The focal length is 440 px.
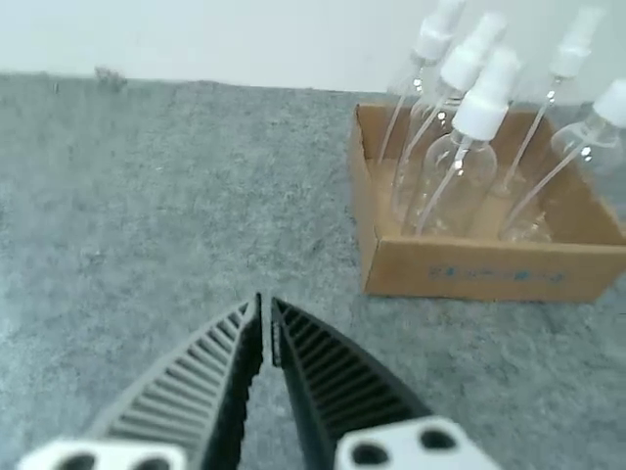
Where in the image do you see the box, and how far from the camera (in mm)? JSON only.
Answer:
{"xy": [489, 275], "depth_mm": 272}

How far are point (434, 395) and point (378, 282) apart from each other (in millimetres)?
73

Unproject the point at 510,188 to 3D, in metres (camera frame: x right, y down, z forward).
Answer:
(0.170, -0.042, 0.377)

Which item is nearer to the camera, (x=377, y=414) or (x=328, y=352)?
(x=377, y=414)

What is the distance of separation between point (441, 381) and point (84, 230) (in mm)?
270

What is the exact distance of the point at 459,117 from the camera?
9.03 inches

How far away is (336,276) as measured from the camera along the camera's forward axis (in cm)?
30.6

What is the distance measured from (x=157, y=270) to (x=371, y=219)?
150 mm

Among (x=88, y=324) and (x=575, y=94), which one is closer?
(x=88, y=324)

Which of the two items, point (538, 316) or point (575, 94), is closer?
point (538, 316)

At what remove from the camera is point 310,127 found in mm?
435

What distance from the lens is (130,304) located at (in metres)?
0.285

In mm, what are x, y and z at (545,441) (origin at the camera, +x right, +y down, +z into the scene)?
(124, 108, 233)

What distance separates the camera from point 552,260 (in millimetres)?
258

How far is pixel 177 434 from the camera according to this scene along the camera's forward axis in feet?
0.256

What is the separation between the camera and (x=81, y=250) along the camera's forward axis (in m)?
0.316

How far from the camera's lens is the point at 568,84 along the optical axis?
301mm

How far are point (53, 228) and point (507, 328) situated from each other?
12.86 inches
